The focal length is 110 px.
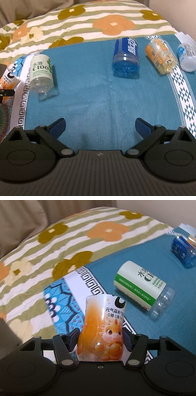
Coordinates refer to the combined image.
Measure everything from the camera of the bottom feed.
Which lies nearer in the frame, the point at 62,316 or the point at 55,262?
the point at 62,316

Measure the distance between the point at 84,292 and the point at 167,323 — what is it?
18.7 cm

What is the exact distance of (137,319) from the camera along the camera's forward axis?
0.203m

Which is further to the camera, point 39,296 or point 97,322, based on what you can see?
point 39,296

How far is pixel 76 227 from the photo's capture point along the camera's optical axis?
2.377 feet

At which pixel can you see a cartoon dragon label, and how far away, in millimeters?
(102,329), 116 millimeters

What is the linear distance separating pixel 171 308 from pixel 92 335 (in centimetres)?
18.7

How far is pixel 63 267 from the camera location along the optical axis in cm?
56.1

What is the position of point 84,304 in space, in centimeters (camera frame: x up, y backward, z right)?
(-1.3, -23.1, -2.7)

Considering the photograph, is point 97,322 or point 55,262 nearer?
point 97,322

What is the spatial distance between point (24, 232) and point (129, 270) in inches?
46.66

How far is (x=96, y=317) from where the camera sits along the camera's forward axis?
0.123 metres

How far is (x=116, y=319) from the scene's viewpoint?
12.4cm

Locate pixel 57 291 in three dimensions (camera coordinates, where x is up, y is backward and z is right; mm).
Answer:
(17, -256, -95)

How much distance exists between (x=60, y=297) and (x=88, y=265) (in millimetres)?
110

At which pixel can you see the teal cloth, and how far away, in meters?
[178,305], 0.203 meters

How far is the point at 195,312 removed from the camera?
18.8cm

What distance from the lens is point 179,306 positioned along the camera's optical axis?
0.662ft

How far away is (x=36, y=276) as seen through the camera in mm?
562
